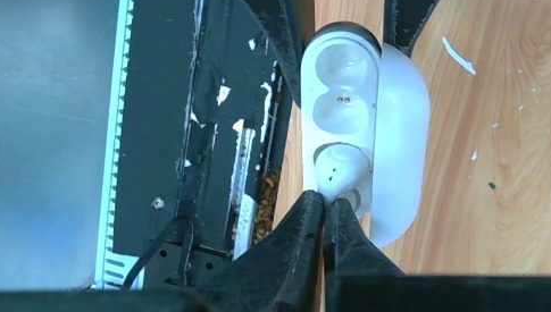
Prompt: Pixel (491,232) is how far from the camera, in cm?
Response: Close to 33.8 cm.

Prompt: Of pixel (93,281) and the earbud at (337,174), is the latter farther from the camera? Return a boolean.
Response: false

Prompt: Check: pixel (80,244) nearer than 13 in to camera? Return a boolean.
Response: false

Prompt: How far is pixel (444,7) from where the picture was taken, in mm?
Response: 317 mm from the camera.

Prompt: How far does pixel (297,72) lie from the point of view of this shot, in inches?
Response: The camera is 5.9 in from pixel (297,72).

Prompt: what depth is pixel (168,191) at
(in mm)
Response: The camera is 404 mm from pixel (168,191).

